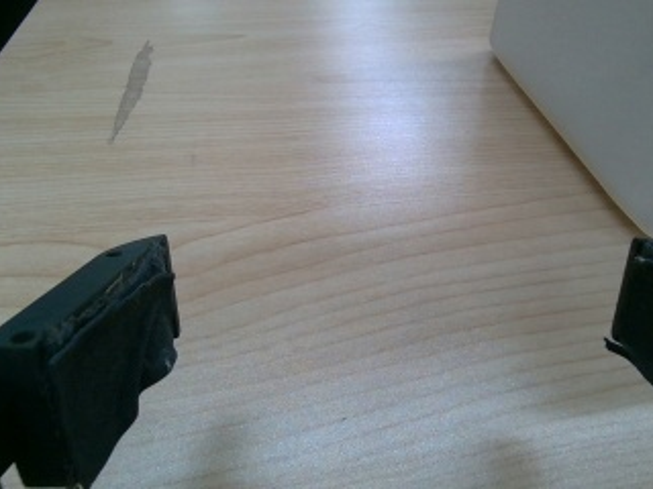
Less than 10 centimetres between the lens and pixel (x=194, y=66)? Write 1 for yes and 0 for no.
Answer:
0
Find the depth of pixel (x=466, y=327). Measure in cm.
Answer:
13.2 centimetres
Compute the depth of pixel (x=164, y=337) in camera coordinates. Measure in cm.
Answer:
8.3 centimetres
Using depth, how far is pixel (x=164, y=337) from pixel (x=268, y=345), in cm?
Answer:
4.9 centimetres
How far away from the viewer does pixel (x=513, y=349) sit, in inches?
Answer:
5.0 inches
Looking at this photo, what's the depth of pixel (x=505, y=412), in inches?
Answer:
4.5 inches
